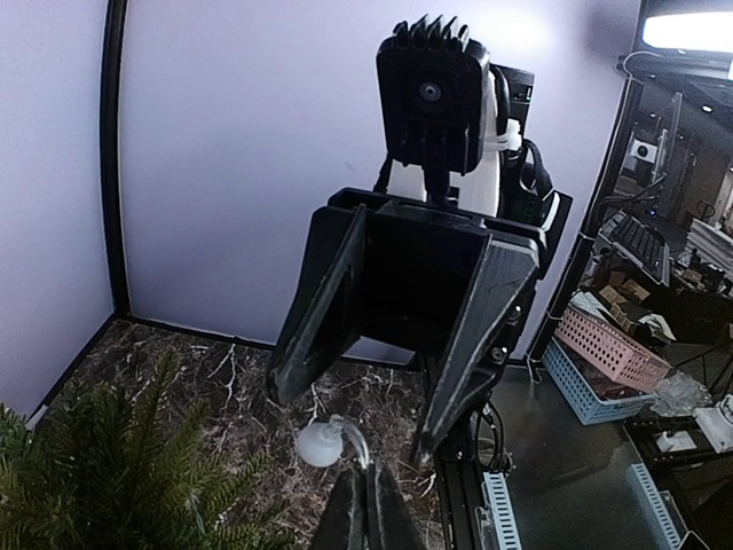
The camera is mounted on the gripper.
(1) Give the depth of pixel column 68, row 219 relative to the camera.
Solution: 60.4 cm
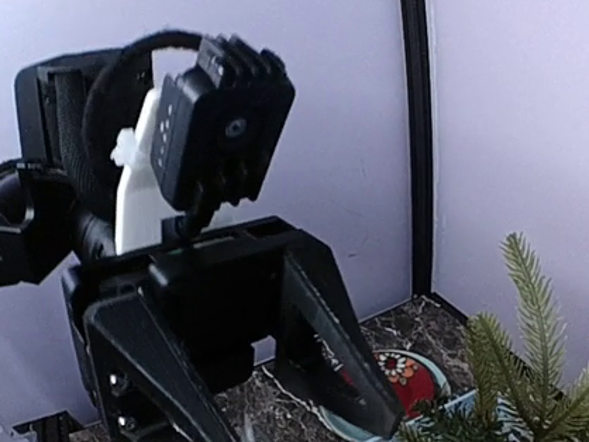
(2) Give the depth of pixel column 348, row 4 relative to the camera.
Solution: 69.2 cm
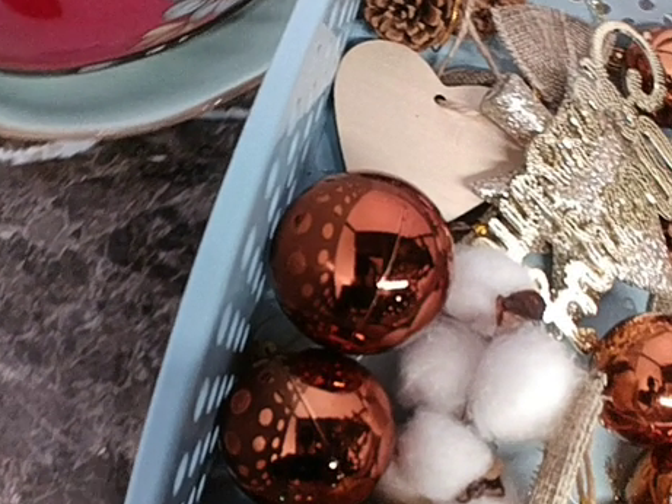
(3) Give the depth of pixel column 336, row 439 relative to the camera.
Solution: 11.2 cm
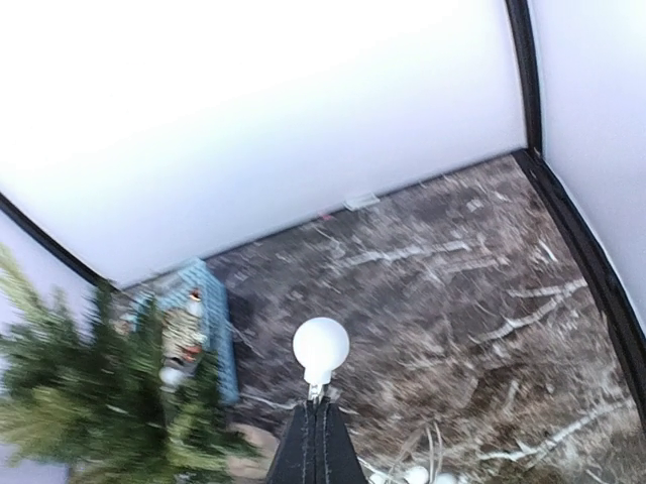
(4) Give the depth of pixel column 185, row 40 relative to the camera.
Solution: 46.2 cm
